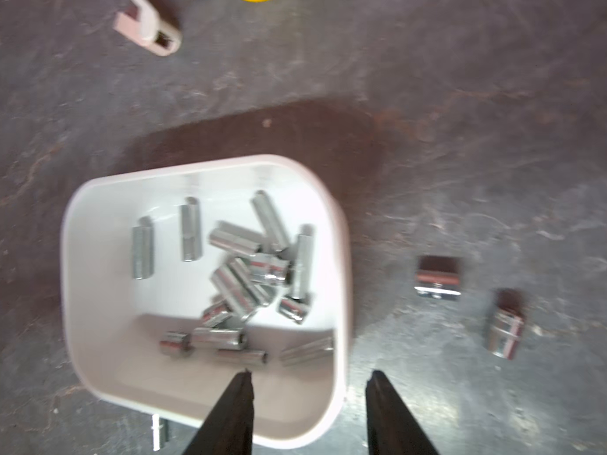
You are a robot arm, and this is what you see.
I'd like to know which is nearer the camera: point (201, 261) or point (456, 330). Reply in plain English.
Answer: Point (456, 330), I think.
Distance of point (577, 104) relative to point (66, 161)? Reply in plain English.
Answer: The distance is about 484mm.
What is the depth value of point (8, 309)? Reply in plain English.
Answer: Around 411mm.
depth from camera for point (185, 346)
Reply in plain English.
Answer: Maybe 272mm.
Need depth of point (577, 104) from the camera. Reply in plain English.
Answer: 170mm.
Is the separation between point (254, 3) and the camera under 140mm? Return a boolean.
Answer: False
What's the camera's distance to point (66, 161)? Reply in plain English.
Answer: Maybe 357mm.
